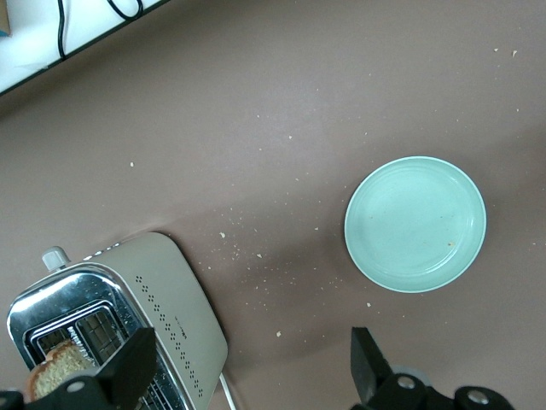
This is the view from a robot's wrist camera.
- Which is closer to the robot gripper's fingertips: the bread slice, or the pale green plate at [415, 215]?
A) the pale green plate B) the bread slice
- B
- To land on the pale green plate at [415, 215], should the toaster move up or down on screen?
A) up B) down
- A
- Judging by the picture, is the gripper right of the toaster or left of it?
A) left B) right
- B
